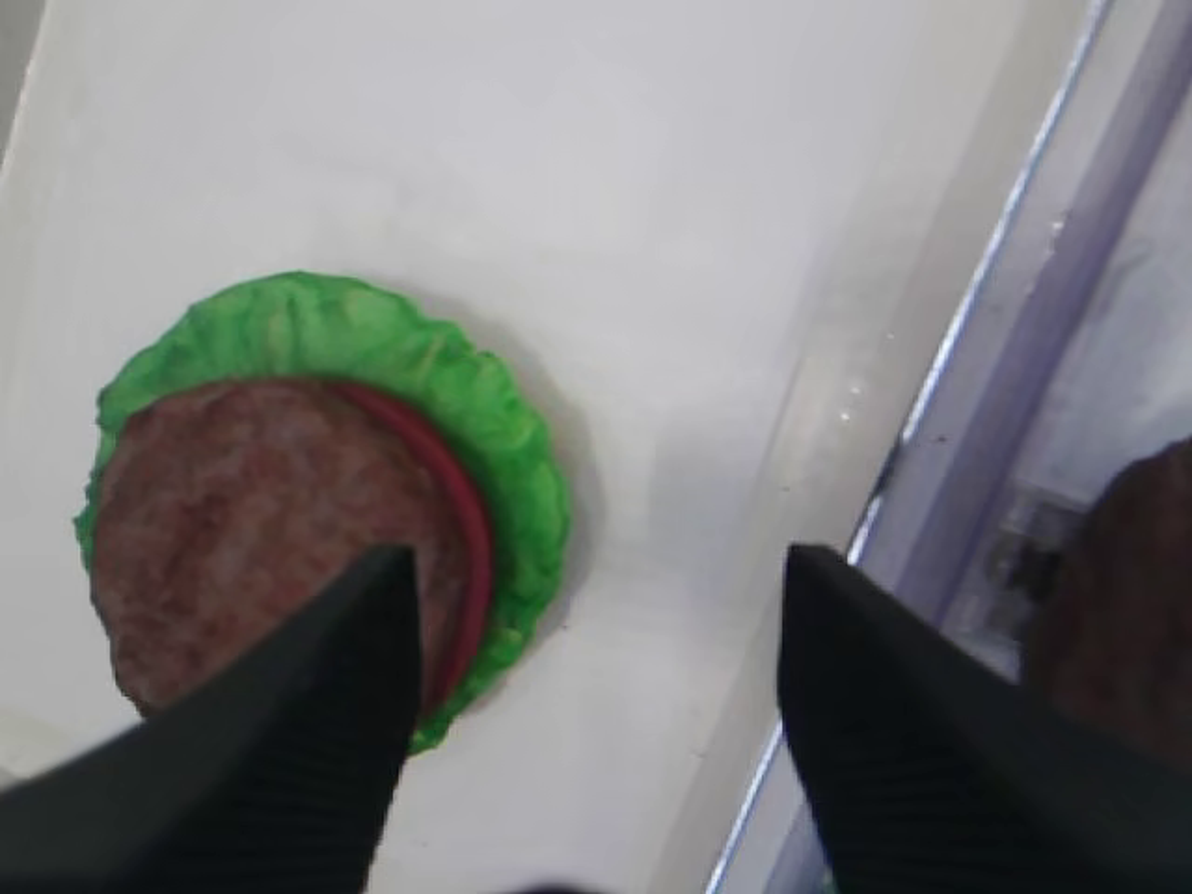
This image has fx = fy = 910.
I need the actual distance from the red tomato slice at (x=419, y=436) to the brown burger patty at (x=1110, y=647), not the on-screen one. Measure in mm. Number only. 146
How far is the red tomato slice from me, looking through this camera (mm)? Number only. 201
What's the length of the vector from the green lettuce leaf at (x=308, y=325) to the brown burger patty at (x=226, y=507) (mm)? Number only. 48
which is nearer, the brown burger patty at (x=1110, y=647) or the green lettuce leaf brown burger patty
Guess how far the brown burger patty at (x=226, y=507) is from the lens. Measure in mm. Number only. 190
